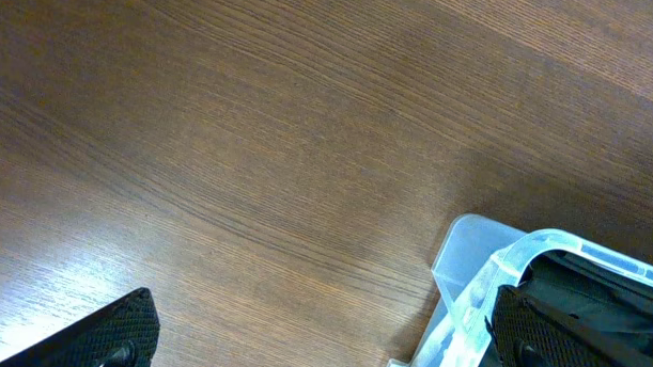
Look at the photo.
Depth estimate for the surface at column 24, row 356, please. The depth is 6.1 cm.
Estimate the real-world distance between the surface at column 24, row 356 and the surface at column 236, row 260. My estimate is 28.6 cm.
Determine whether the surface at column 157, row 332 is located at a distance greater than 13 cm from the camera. Nope.
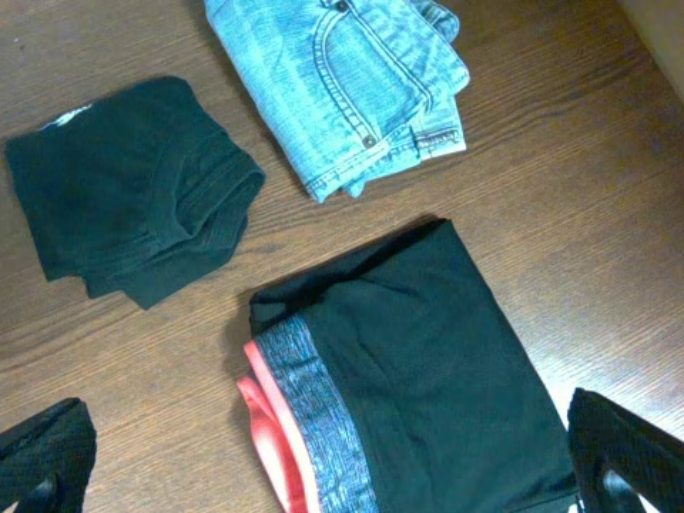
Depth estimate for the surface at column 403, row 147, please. The depth is 35.4 cm.
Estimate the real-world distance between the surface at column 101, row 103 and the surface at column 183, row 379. My estimate is 21.8 cm.
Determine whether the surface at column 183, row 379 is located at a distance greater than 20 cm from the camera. Yep.
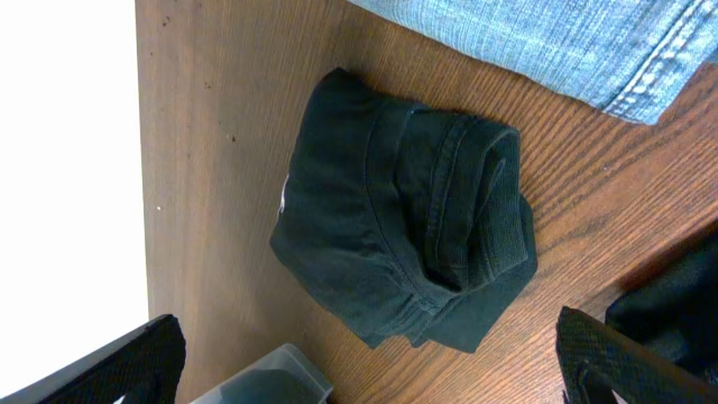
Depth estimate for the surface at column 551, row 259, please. The depth is 18.0 cm.
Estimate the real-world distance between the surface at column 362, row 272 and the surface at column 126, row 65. My estimate is 34.7 cm.
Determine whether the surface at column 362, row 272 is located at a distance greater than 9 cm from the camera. Yep.
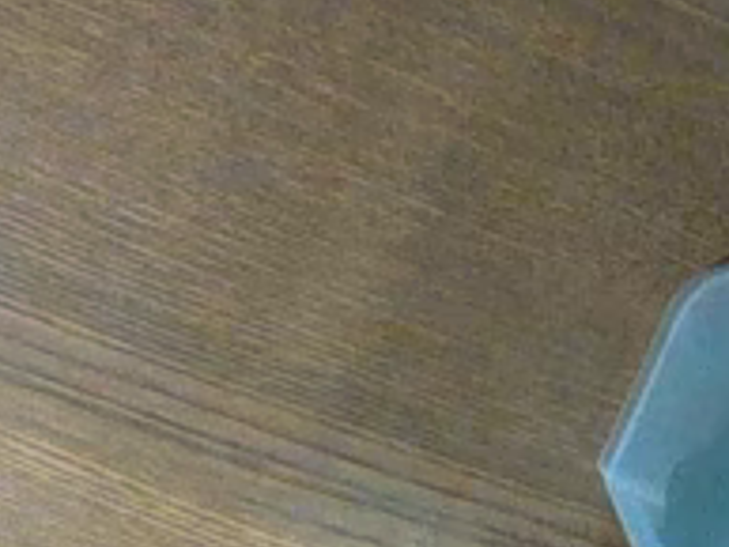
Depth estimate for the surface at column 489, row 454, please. The depth is 35.2 cm.
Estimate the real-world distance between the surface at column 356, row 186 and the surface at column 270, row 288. My estimate is 3.6 cm.
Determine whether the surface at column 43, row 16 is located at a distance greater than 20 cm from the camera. Yep.
